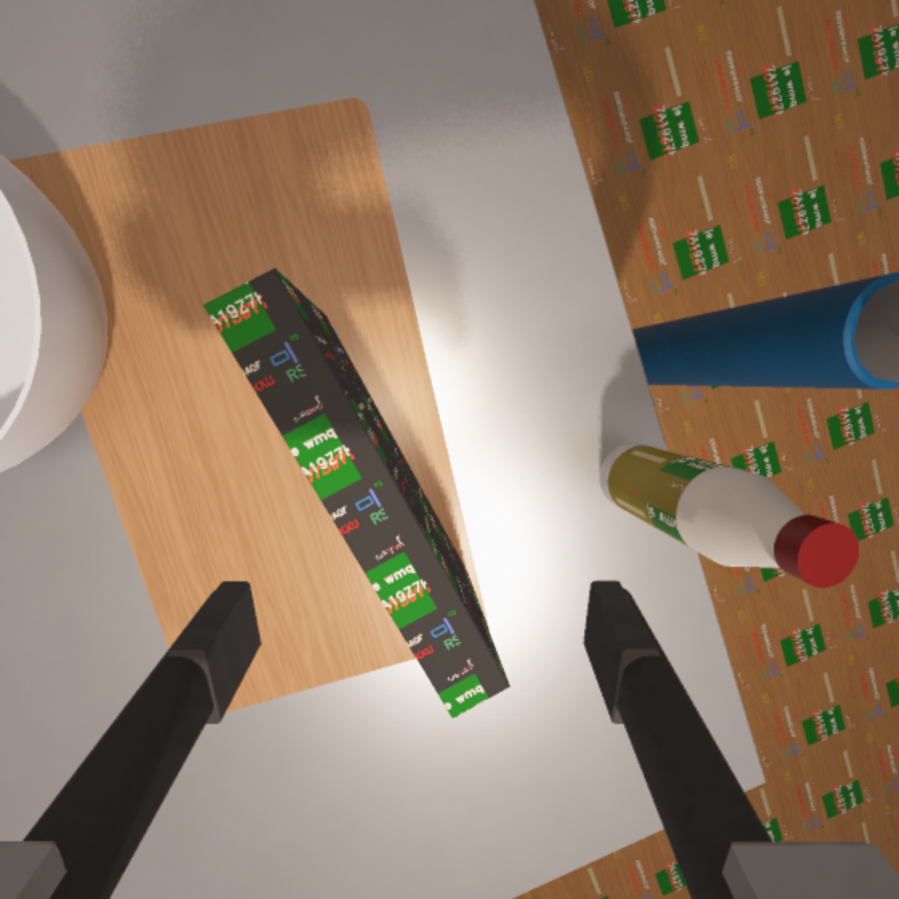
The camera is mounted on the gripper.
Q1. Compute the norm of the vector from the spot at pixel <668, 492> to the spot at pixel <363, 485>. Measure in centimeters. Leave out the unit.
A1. 19

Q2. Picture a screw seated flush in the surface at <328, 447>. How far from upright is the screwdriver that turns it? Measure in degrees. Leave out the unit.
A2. 0

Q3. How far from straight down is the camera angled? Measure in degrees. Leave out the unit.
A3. 11

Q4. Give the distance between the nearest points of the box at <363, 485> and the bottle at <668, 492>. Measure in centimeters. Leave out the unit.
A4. 13

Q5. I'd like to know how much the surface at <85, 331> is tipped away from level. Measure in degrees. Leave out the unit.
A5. 82

